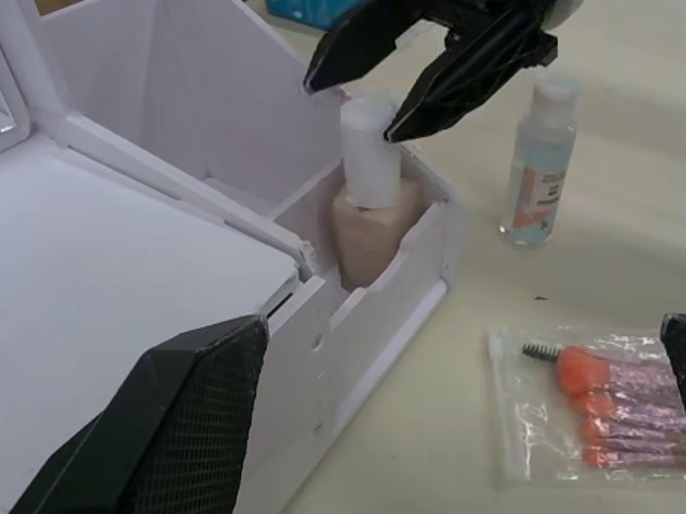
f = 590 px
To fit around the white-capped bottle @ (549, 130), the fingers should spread 0.030 m.
